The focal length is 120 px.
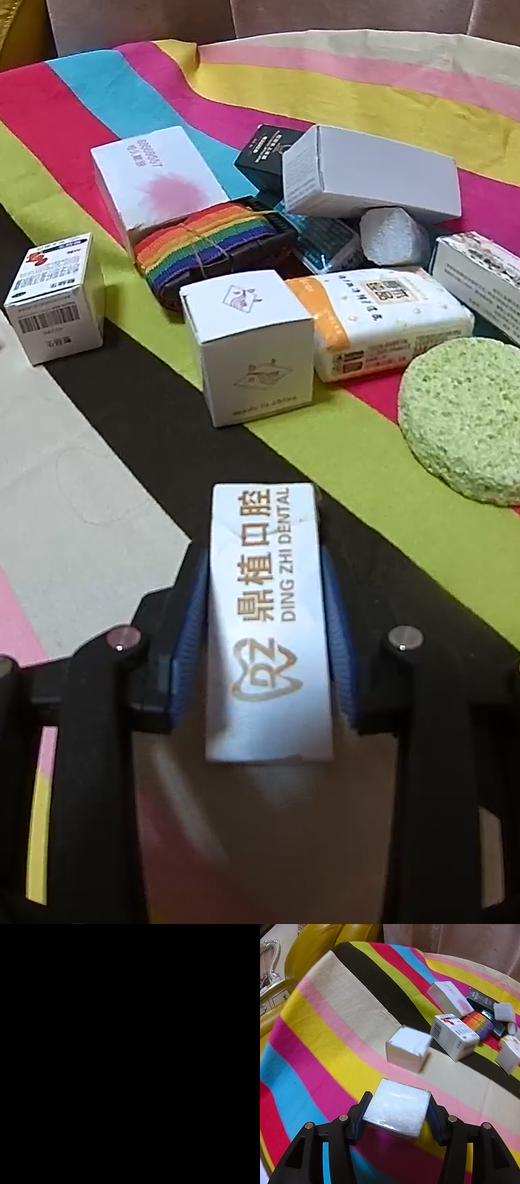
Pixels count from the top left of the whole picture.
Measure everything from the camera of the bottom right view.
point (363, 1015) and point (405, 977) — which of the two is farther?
point (405, 977)

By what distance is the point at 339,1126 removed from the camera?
0.06m

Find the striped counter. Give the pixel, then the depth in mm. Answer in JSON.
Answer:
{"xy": [323, 1035], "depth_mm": 159}

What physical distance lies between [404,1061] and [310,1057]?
13.4 centimetres

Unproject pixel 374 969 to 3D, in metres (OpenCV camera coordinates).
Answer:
(-0.028, -0.144, 0.174)

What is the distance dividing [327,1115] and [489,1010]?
0.34 metres

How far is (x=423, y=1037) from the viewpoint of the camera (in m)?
0.14

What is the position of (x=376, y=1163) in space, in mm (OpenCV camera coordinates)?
(-15, 100, 80)

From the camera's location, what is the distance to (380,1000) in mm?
181

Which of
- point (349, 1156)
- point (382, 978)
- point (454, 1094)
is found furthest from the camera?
point (382, 978)

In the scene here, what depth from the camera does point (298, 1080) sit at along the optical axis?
0.14 meters

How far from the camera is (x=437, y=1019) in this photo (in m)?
0.17

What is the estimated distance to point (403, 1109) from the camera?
83mm

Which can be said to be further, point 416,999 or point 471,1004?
point 471,1004

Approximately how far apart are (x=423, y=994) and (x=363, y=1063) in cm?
16.7

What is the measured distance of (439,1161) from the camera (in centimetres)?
7.6

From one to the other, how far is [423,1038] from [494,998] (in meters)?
0.28

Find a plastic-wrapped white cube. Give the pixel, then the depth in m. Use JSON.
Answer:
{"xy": [397, 1108], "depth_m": 0.084}

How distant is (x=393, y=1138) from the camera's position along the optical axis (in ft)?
0.32
